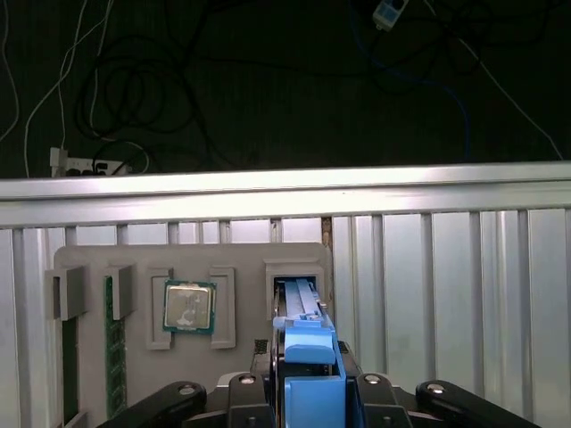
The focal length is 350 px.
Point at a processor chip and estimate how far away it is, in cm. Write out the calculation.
Location: (189, 300)
Edge pixels: (187, 332), (190, 283)
Apparent size = √((190 − 187)² + (332 − 283)²) = 49 px
Actual size ≈ 3.6 cm
Distance = focal length × actual size / apparent size = 350 × 3.6 / 49 = 25.7 cm
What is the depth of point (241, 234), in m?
0.274
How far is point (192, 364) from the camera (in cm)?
26.3
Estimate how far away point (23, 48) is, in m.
1.092
